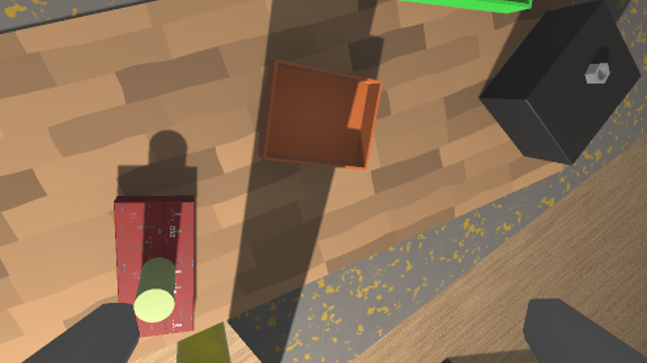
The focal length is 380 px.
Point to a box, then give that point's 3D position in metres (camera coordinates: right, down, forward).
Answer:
[150,239], at (-0.147, 0.050, 0.319)

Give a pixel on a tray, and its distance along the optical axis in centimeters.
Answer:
(318, 116), 36.4 centimeters

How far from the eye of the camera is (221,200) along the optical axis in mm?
352

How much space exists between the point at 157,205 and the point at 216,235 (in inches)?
2.57

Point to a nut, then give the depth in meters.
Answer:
(597, 73), 0.391 meters

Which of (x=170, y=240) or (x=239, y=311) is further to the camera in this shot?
(x=239, y=311)

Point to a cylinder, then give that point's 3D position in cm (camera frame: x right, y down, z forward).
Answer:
[156, 290], at (-12.3, 8.0, 27.3)

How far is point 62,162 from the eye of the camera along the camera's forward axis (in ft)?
0.99

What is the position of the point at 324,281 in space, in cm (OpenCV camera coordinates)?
(0.1, 11.1, 41.4)

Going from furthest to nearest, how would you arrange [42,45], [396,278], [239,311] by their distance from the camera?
[396,278] > [239,311] > [42,45]

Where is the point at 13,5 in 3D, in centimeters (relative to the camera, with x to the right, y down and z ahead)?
(-22.2, -12.5, 27.2)

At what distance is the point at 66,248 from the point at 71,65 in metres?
0.15

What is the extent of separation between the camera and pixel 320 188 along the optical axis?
1.263 ft

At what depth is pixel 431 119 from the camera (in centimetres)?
41.3

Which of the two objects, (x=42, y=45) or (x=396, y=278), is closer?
(x=42, y=45)

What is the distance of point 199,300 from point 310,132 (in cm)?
19.8

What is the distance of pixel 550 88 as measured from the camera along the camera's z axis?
375mm

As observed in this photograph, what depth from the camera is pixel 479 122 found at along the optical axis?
0.43m

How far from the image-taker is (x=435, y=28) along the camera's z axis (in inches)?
15.33

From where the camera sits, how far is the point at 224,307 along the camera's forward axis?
377mm

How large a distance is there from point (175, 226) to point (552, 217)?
1.89 meters
